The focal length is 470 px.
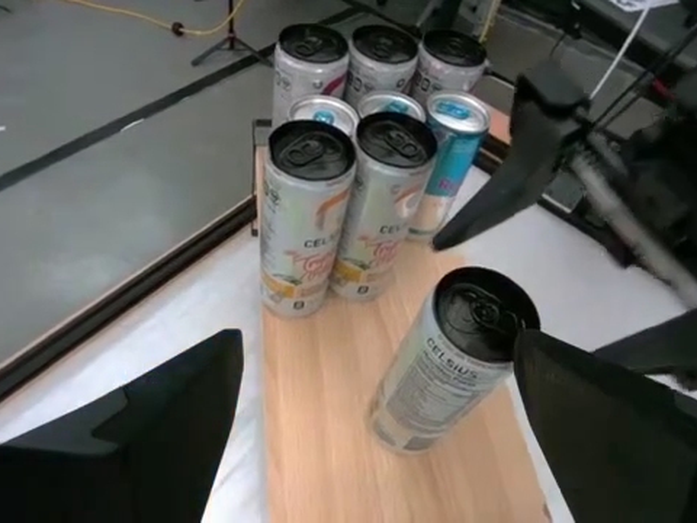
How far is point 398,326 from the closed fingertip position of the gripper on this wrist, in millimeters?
297

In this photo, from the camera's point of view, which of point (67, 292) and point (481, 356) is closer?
point (481, 356)

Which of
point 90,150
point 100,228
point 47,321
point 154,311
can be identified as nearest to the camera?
point 154,311

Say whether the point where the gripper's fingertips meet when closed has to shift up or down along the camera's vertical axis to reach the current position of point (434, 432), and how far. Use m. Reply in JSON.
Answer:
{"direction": "down", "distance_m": 0.086}

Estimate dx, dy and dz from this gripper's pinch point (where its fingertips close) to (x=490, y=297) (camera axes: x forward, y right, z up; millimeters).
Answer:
(126, 64, 2)

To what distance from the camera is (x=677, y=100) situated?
0.556 ft

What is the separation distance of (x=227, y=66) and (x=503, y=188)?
2303mm

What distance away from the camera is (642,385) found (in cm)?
7.7

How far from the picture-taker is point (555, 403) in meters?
0.09

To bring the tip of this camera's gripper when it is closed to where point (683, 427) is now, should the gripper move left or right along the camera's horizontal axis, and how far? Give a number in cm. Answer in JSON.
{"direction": "right", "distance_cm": 3.8}

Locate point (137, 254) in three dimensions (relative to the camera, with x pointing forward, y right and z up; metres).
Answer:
(1.534, -0.702, 0.022)

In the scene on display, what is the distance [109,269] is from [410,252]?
4.332 ft

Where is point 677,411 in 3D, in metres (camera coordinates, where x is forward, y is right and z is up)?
(0.068, 0.047, -0.021)

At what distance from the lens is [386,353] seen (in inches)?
15.17

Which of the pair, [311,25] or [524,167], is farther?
[311,25]

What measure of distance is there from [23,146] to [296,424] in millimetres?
1933

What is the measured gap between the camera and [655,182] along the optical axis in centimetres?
19.9

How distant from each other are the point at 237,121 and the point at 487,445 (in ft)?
6.30

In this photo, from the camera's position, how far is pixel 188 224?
1.65m

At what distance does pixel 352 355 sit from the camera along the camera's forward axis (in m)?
0.38

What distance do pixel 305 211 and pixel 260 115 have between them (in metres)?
1.93

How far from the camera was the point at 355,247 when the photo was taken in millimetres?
350

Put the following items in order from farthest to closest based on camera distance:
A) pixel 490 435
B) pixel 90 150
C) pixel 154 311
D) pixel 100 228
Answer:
pixel 90 150 → pixel 100 228 → pixel 154 311 → pixel 490 435

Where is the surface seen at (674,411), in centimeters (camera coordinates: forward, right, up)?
(6.8, 4.6, -2.1)

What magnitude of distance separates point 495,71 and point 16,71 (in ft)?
7.55

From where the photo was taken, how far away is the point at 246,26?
247.0 cm

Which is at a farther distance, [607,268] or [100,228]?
[100,228]
